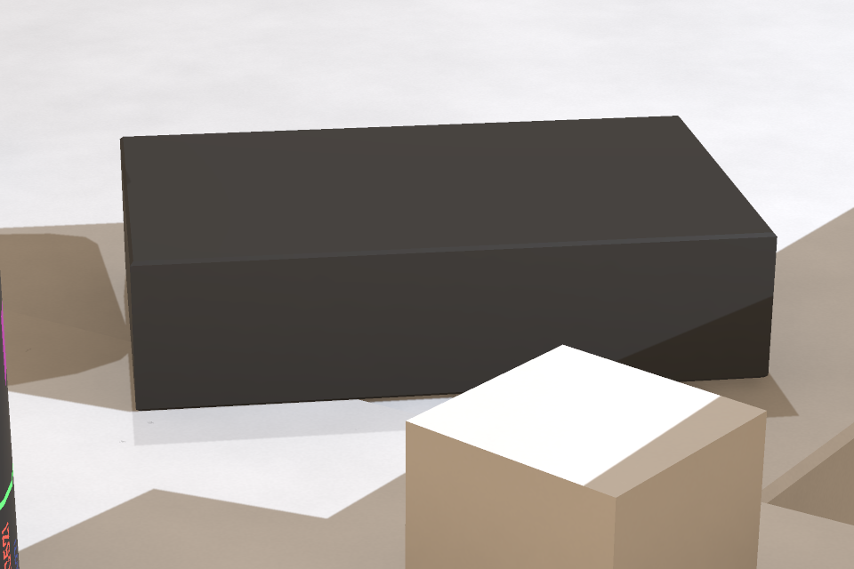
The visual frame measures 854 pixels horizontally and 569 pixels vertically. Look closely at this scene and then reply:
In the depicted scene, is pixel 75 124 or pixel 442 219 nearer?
pixel 442 219

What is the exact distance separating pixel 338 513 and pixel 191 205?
3.90 inches

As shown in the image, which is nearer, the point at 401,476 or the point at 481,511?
the point at 481,511

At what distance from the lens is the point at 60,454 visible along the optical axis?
50.1 centimetres

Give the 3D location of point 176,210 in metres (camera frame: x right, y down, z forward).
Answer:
(-0.058, -0.017, 0.539)

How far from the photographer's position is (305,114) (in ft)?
2.40

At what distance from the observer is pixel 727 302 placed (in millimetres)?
532

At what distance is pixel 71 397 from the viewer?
0.53 meters

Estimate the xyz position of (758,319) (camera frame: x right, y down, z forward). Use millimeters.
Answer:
(75, 8, 535)

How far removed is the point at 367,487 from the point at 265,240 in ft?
0.22

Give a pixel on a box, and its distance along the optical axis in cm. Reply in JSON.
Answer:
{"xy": [434, 259], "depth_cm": 51.8}

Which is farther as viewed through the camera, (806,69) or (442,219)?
(806,69)

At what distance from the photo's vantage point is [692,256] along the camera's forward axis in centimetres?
52.7

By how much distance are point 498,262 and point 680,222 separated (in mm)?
45

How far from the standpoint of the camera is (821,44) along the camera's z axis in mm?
811

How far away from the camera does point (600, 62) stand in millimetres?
788

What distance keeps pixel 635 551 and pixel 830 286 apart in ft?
0.73

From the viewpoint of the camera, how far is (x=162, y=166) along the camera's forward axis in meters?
0.57
